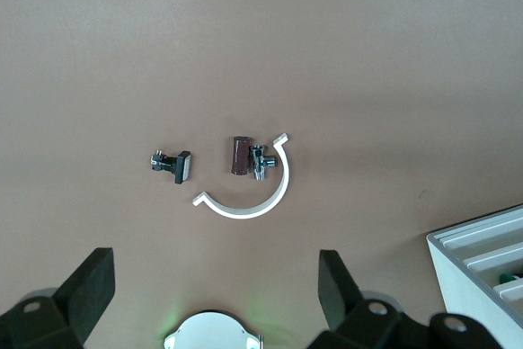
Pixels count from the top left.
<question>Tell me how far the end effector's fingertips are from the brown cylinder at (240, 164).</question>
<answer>415 mm</answer>
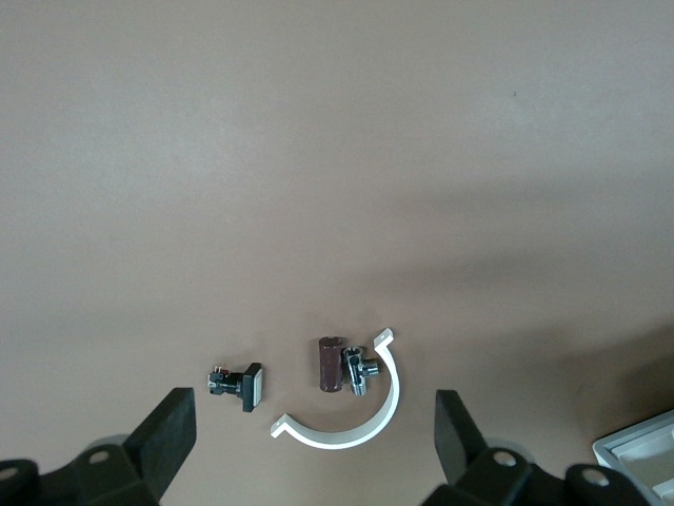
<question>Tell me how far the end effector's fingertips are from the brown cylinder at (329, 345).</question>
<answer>325 mm</answer>
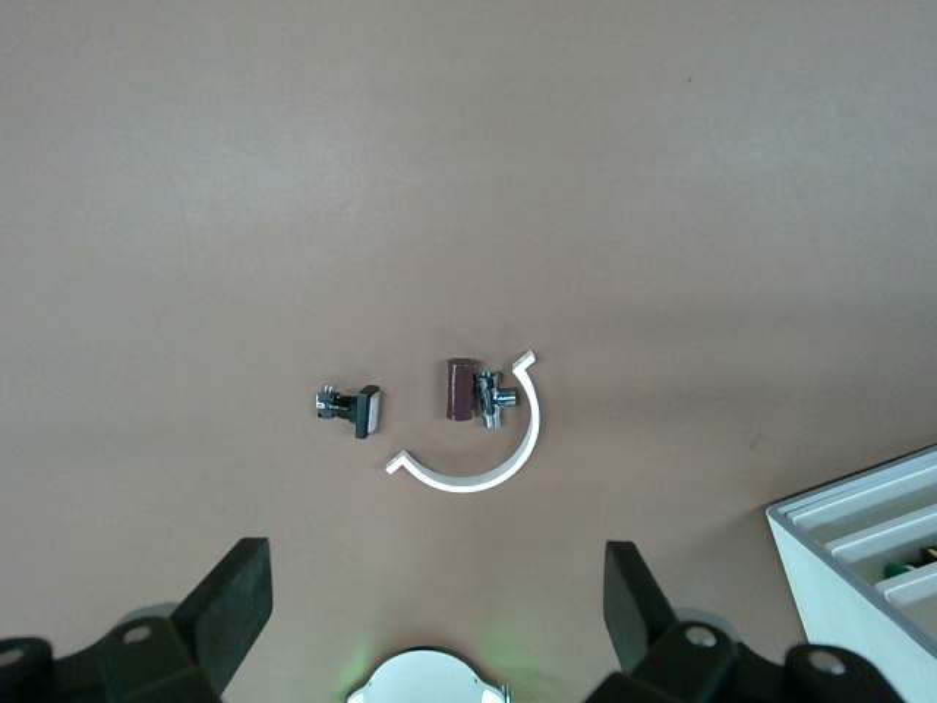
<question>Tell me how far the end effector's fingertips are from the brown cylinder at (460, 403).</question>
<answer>419 mm</answer>
